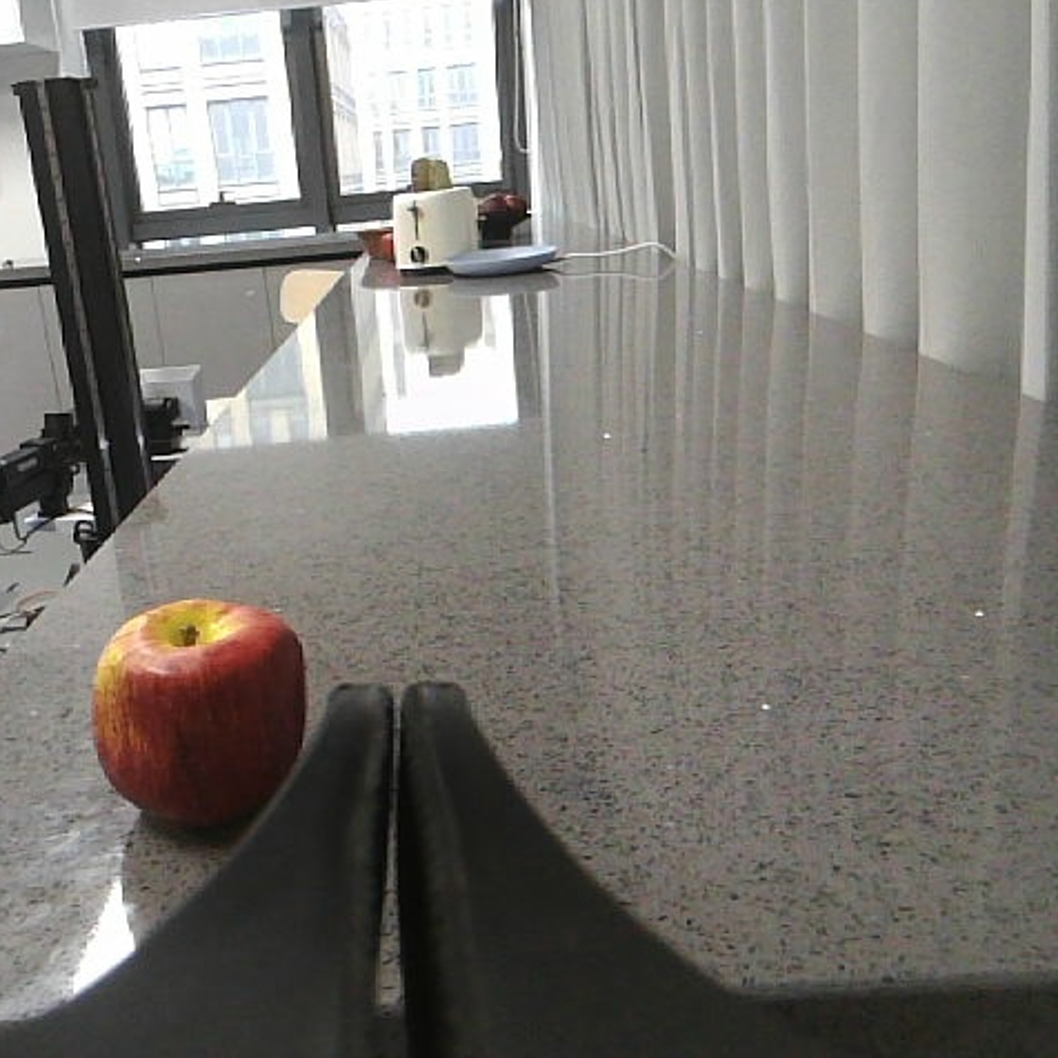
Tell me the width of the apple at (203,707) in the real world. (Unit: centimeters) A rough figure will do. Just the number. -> 7
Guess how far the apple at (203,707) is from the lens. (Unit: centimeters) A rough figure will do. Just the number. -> 34
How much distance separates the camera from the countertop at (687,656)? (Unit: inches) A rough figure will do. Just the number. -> 18
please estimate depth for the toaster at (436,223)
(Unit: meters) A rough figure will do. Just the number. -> 2.26
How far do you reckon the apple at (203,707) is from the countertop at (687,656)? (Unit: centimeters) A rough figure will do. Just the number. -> 22
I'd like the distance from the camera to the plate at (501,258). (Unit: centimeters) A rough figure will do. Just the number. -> 215
